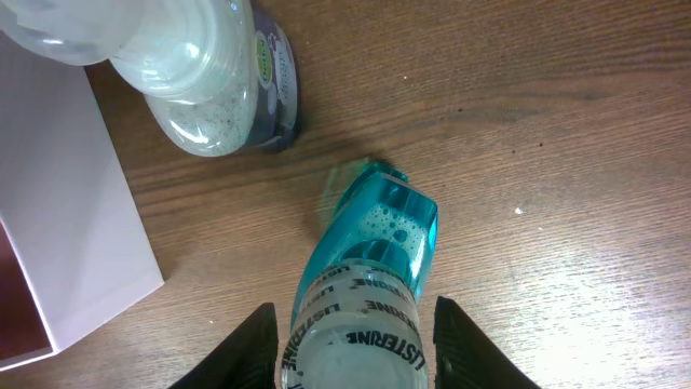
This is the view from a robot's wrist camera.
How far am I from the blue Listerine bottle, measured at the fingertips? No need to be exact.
about 1 inch
